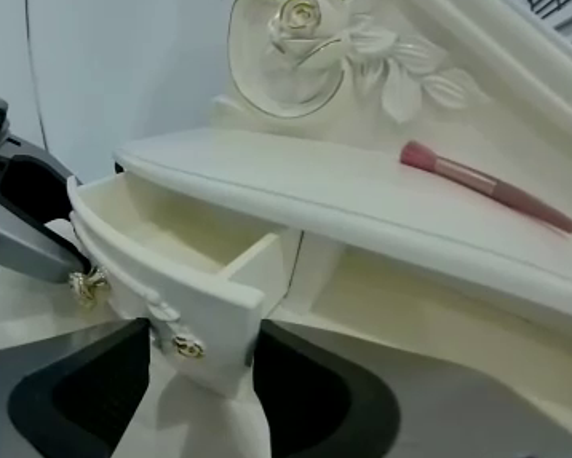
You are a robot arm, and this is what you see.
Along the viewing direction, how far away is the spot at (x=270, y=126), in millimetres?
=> 222 millimetres
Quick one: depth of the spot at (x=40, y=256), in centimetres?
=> 9.1 centimetres
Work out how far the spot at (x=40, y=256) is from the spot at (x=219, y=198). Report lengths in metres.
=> 0.112 metres
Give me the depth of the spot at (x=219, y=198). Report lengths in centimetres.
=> 10.9 centimetres
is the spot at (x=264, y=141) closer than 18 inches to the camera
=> yes
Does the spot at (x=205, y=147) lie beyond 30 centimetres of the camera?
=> no
